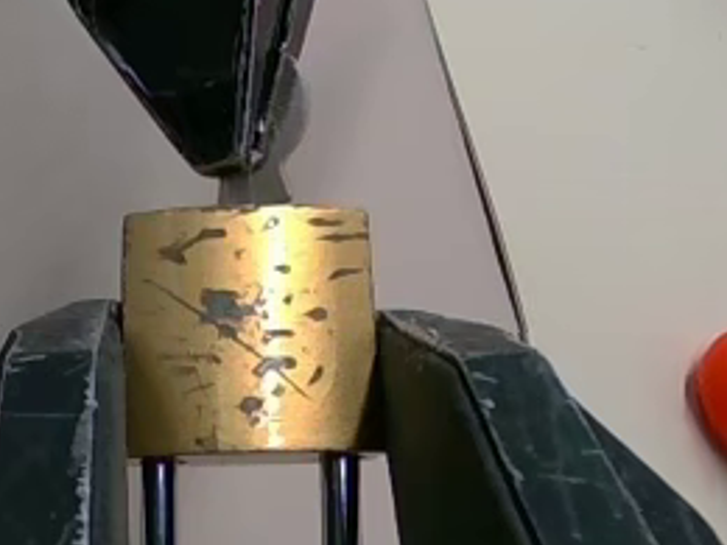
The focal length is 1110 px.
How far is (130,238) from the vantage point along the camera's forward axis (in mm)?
101

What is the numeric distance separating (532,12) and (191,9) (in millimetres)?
281

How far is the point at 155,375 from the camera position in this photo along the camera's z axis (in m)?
0.10

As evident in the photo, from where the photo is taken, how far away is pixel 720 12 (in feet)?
1.47

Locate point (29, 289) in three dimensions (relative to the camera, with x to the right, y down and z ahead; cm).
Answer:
(-6.5, 0.3, 20.9)

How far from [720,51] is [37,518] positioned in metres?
0.41

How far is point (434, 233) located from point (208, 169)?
0.621ft

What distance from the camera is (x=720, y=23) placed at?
1.455 feet

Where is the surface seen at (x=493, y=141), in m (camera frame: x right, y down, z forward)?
(0.036, -0.037, 0.325)

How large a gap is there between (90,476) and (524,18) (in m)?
0.32

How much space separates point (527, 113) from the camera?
0.34 metres

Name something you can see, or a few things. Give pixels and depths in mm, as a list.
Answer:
- brass padlock (244, 328): 96 mm

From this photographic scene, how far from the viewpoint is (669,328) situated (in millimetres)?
332

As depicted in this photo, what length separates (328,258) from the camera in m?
0.10

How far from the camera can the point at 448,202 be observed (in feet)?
0.98
